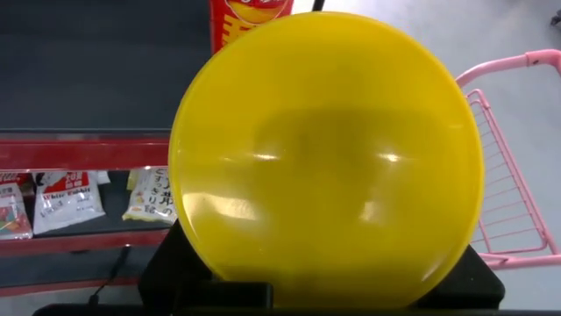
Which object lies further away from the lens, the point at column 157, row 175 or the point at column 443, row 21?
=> The point at column 443, row 21 is more distant.
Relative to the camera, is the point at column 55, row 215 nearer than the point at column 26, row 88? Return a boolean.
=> False
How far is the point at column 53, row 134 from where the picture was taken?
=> 11.3in, roughly.
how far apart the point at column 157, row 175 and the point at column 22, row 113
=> Roughly 16.1in in a straight line.
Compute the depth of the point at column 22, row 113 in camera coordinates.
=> Roughly 11.6in from the viewpoint.
